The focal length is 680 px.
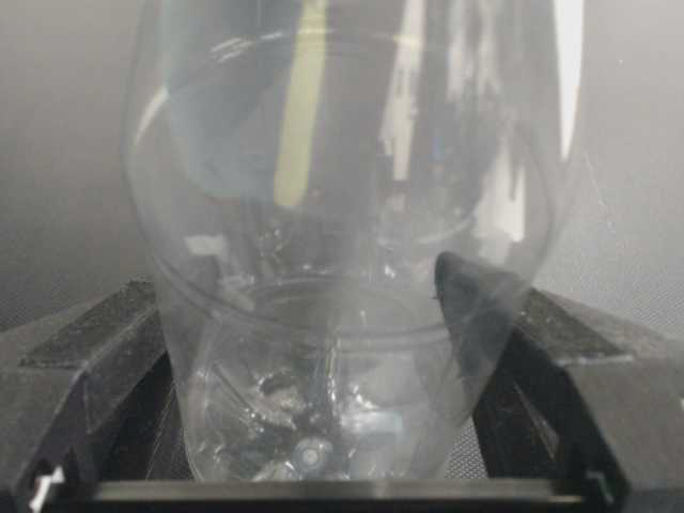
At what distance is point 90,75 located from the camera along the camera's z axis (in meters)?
0.209

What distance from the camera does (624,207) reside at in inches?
7.93

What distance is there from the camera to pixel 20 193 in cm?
18.8

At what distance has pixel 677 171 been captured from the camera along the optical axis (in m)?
0.207

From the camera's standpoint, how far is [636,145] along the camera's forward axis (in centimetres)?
21.1

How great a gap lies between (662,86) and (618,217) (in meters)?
0.055

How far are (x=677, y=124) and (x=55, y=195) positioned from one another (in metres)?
0.190

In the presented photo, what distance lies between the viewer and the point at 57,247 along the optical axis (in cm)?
18.0

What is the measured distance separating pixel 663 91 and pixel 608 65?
0.019m

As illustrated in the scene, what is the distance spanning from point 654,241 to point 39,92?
18.7 centimetres

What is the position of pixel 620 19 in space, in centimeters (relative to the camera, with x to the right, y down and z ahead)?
(10.0, -8.0, 23.2)

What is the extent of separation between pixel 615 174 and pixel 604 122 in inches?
0.77

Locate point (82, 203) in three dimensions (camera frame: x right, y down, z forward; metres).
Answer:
(-0.068, -0.013, 0.188)

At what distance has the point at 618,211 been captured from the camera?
20.1cm

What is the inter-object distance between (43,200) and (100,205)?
0.016 metres

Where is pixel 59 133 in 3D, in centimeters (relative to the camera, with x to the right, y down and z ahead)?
(-7.9, -3.5, 19.8)

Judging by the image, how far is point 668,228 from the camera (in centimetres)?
19.8

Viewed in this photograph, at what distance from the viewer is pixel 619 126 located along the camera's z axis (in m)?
0.214
